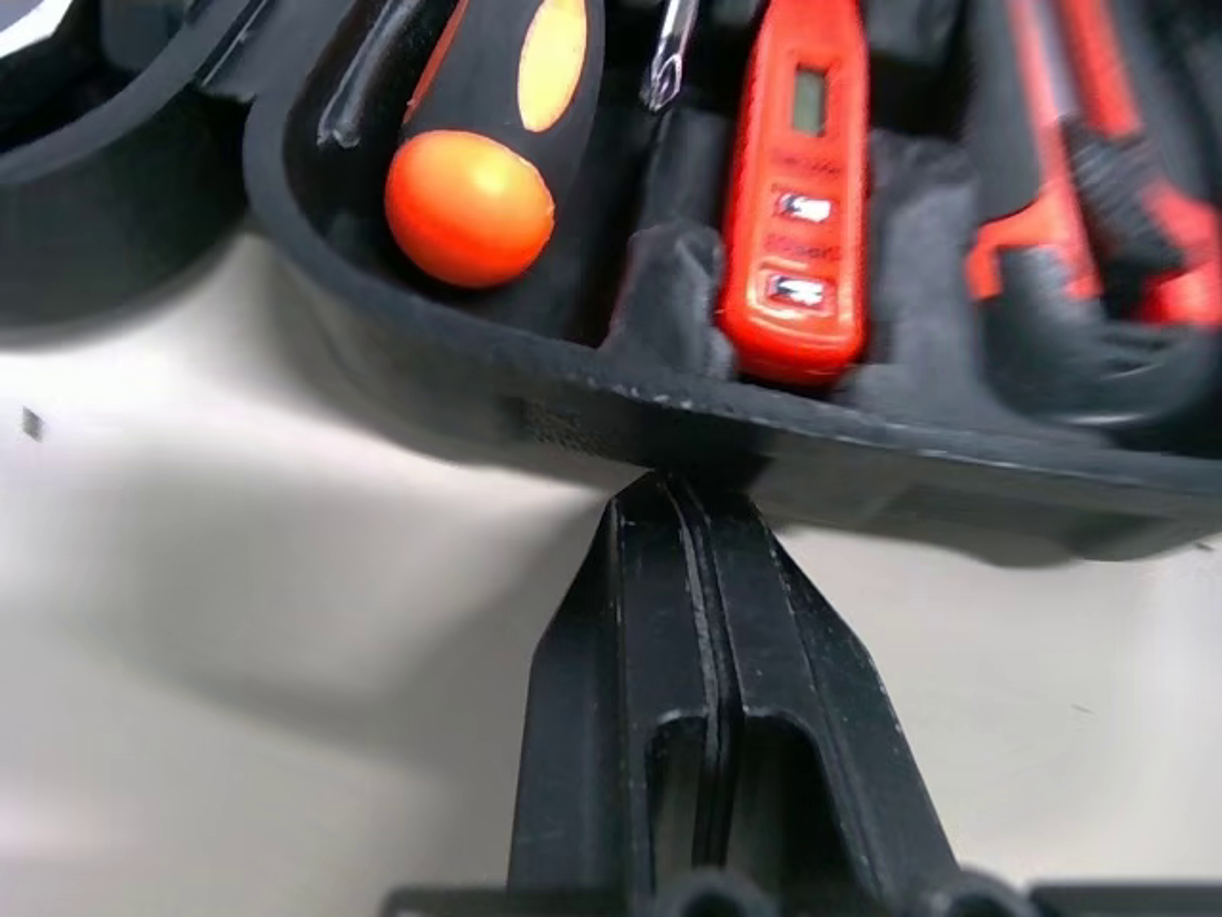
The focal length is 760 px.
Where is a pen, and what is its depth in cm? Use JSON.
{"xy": [800, 190], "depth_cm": 10.0}
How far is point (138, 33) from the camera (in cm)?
9.6
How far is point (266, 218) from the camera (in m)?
0.077
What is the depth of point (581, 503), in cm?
9.7
